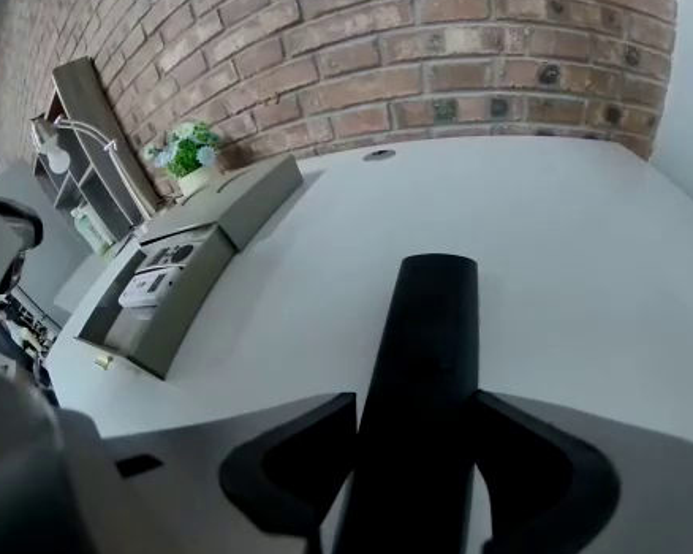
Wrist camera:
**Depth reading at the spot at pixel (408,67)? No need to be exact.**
approx. 13 in

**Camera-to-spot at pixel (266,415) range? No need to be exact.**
approx. 3 in

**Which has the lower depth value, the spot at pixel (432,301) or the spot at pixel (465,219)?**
the spot at pixel (432,301)

